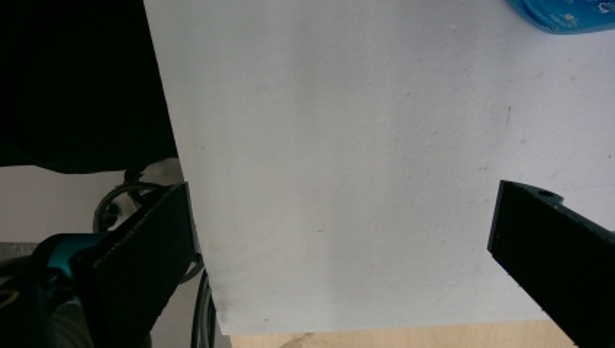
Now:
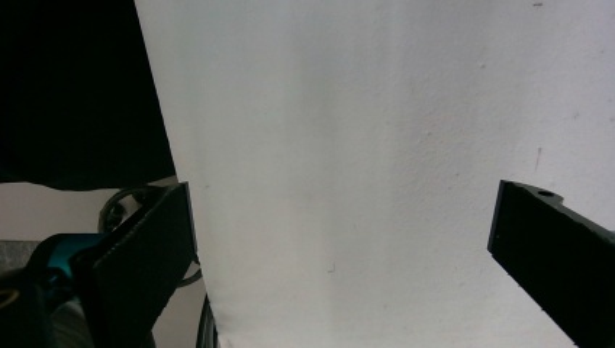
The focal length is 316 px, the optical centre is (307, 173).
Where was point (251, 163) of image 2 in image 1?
[250, 127]
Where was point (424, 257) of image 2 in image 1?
[411, 217]
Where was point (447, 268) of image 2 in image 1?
[433, 228]
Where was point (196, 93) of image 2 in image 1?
[199, 62]
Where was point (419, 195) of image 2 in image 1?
[405, 156]
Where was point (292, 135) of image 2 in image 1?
[287, 100]
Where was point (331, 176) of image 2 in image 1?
[324, 139]
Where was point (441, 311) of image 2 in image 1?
[429, 270]
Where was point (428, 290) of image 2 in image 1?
[416, 250]
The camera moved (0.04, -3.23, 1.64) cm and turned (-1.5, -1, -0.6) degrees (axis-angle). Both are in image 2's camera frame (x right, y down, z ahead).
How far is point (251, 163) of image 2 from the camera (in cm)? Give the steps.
In image 1: (250, 127)
Lens distortion: small
Corrected for the turn = (250, 127) rotated by (1.5, 1, 0.6) degrees = (256, 118)
Parallax in y = 118 − 163 = -45 px
Pixels from centre = 118 − 173 = -55 px
Depth = (focal length × move down − pixels from centre × move ahead) ÷ parallax = (316 × (-3.23) − (-55) × 1.64) ÷ (-45) = (-1020.68 − (-90.2)) ÷ (-45) = -930.48 ÷ (-45) = 20.7 cm
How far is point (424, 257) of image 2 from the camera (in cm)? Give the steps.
In image 1: (411, 217)
Lens distortion: small
Corrected for the turn = (411, 217) rotated by (1.5, 1, 0.6) degrees = (416, 210)
Parallax in y = 210 − 257 = -47 px
Pixels from centre = 210 − 173 = 37 px
Depth = (focal length × move down − pixels from centre × move ahead) ÷ parallax = (316 × (-3.23) − 37 × 1.64) ÷ (-47) = (-1020.68 − 60.68) ÷ (-47) = -1081.36 ÷ (-47) = 23.0 cm
